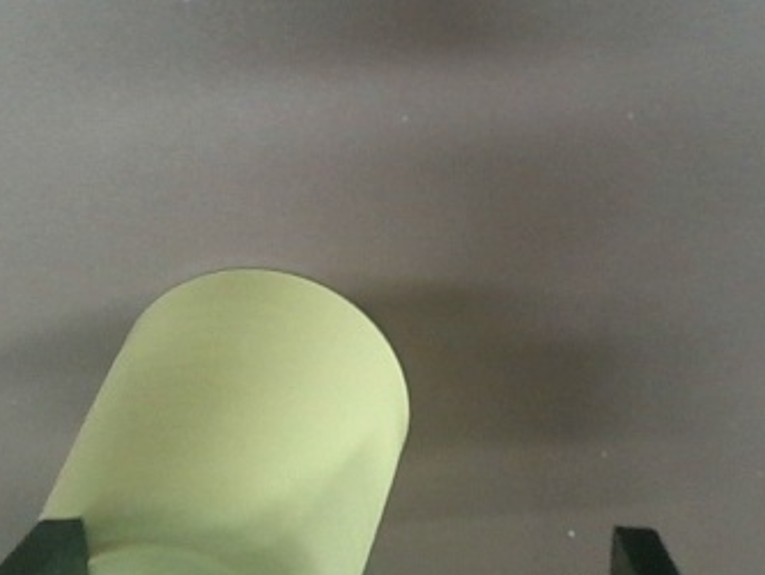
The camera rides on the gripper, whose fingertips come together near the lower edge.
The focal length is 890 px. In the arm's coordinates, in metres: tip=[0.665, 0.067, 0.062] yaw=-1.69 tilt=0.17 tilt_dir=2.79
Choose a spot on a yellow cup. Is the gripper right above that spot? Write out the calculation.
Yellow cup: pixel (230, 468)
Going straight down, the gripper lands at: (358, 548)
Error right in the picture ≈ -0.021 m
Error up in the picture ≈ 0.020 m
Picture right, in the arm's axes = (cos(yaw), sin(yaw)) = (cos(-1.69), sin(-1.69)) = (-0.119, -0.993)
Picture up, in the arm's axes = (-sin(yaw), cos(yaw)) = (0.993, -0.119)
Move = error right · picture right + error up · picture up = -0.021 · (-0.119, -0.993) + 0.020 · (0.993, -0.119) = (0.022, 0.018) m
Target = tip + move = (0.665, 0.067) + (0.022, 0.018) = (0.687, 0.085) m
Distance to move = √(0.022² + 0.018²) = 0.028 m
Lined up (within 0.02 m)? 0.028 ≥ 0.02, so no
